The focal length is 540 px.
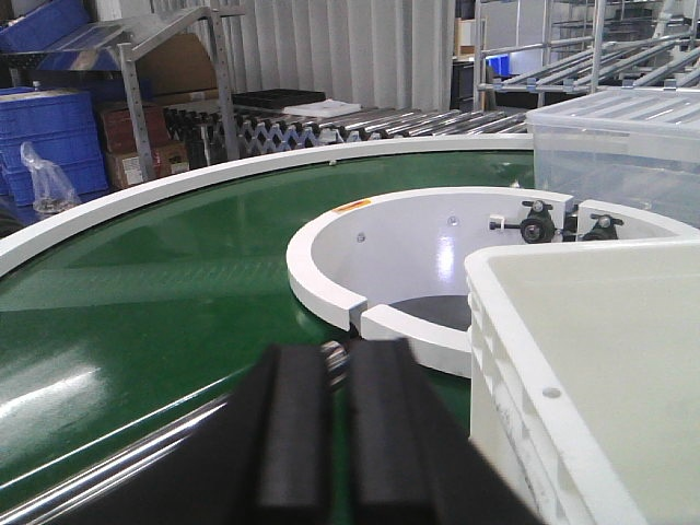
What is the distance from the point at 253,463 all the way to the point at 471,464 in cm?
3.3

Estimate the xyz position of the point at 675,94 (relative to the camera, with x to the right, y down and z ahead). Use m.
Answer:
(0.730, -0.315, 1.169)

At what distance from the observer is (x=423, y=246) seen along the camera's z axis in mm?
1107

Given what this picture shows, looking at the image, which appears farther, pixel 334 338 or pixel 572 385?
pixel 334 338

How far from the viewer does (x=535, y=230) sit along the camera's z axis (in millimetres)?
1009

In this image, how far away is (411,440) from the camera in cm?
8.6

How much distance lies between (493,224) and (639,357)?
2.393ft

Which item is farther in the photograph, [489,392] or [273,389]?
[489,392]

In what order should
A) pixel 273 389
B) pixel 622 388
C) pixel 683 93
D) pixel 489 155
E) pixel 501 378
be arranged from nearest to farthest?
pixel 273 389
pixel 501 378
pixel 622 388
pixel 683 93
pixel 489 155

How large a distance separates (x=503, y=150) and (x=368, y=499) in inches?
62.25

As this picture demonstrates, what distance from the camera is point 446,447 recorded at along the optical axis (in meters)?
0.085

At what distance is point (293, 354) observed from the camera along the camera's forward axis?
113 mm

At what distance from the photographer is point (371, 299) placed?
3.563ft

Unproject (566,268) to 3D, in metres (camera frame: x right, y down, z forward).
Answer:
(0.141, 0.017, 0.334)

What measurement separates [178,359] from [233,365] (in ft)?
0.249

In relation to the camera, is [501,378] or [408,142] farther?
[408,142]

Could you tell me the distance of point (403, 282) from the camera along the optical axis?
1113 mm

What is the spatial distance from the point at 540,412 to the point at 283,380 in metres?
0.133

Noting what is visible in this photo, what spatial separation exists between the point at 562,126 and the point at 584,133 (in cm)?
4.5

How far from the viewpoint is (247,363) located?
0.658 meters

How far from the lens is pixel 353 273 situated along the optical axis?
1.042 metres

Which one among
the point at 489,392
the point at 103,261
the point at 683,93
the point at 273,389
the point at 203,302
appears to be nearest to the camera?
the point at 273,389

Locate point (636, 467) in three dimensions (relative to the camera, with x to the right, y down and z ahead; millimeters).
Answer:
(209, 158, 379)
